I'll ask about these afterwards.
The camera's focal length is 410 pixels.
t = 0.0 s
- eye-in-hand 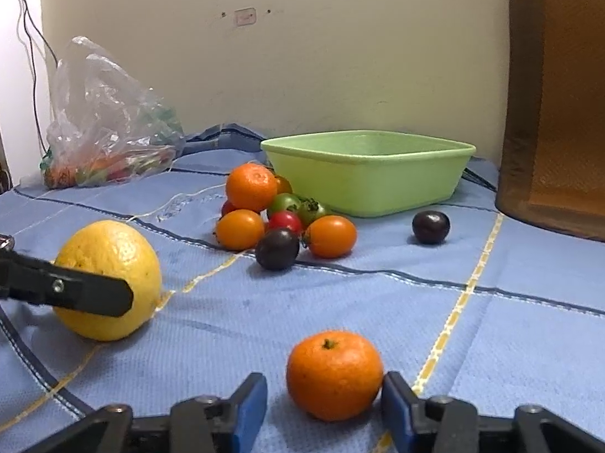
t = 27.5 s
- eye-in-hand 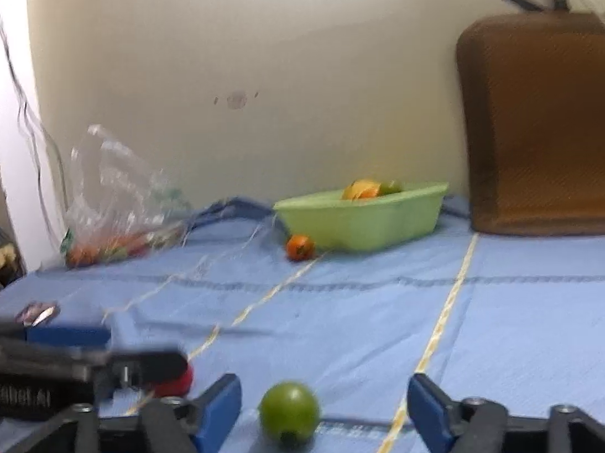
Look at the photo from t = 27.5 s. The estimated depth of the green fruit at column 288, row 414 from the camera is 16.8 centimetres.
